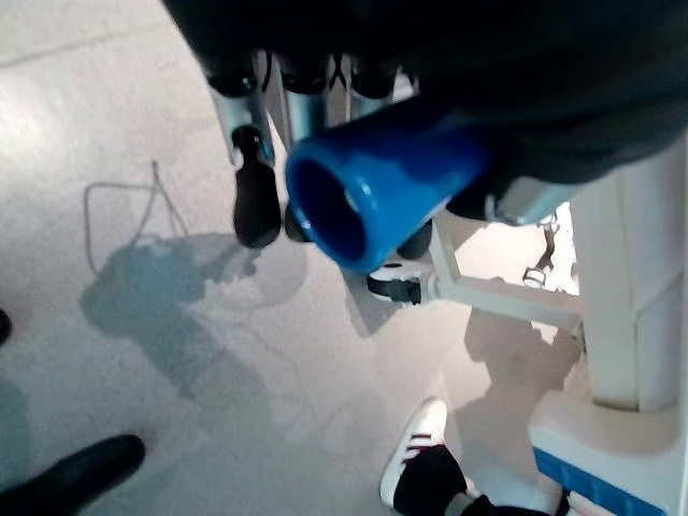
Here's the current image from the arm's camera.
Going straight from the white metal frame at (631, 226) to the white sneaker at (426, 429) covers 709 mm.
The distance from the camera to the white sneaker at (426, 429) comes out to 827 mm.
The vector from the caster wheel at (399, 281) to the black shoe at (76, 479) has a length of 561 mm.
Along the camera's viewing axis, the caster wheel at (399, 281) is 653 mm out.
